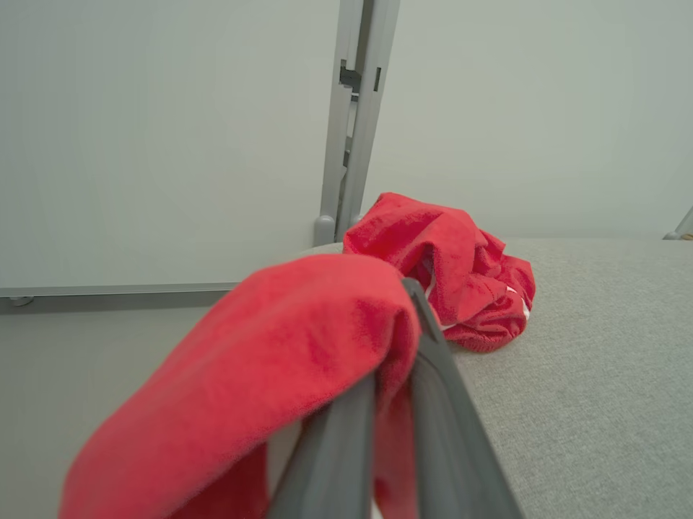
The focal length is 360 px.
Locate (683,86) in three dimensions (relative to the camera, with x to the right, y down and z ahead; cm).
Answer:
(69.3, -36.2, 66.0)

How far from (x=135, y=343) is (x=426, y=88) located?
0.723 meters

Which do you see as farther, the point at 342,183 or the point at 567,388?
the point at 342,183

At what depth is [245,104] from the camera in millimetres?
582

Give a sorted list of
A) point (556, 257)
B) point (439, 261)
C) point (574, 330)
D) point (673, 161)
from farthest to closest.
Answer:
point (673, 161) > point (556, 257) > point (574, 330) > point (439, 261)

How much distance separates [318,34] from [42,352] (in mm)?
735

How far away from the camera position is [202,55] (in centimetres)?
53.6

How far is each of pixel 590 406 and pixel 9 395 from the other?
2.717 feet

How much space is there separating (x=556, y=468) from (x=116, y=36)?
690 millimetres

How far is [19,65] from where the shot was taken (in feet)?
1.660

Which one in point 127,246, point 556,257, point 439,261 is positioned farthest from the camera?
point 127,246

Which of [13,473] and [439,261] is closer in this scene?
[439,261]

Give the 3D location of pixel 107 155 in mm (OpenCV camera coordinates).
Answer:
(-370, -161, 588)

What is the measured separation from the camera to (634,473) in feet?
0.639

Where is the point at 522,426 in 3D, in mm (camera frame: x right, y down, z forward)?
(123, 117, 226)

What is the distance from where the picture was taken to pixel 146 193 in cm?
63.1

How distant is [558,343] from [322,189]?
1.630 feet

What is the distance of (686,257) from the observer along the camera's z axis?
50.7cm

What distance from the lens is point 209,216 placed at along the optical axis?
672 mm

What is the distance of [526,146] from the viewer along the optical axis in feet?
2.262

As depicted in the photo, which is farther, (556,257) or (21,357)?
(21,357)

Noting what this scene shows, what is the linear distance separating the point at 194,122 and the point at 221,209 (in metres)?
0.148

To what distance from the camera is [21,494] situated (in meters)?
0.475
